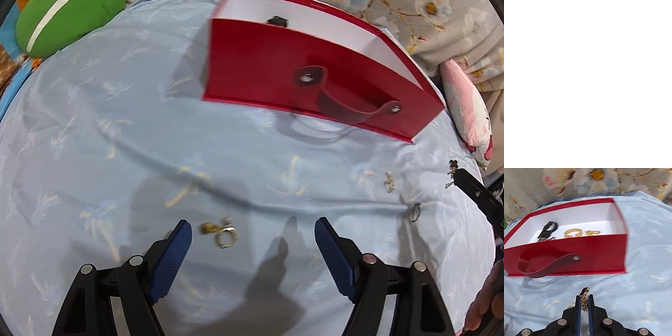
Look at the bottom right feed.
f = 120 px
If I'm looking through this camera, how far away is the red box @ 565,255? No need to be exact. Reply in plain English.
In camera coordinates, the red box @ 565,255 has a depth of 21cm.

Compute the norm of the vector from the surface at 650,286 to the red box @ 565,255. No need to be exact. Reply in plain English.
The vector from the surface at 650,286 to the red box @ 565,255 has a length of 18cm.

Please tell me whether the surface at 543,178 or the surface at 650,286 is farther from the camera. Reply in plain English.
Of the pair the surface at 543,178 and the surface at 650,286, the one farther out is the surface at 543,178.

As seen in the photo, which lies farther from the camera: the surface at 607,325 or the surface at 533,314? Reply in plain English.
Of the surface at 607,325 and the surface at 533,314, the one farther from the camera is the surface at 533,314.

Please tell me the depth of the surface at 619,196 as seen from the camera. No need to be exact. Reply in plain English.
From the lens, the surface at 619,196 is about 51cm away.

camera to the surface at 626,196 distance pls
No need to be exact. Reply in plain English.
The surface at 626,196 appears at a camera distance of 51cm.

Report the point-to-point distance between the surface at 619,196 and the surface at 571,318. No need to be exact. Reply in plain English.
The surface at 619,196 and the surface at 571,318 are 56cm apart.

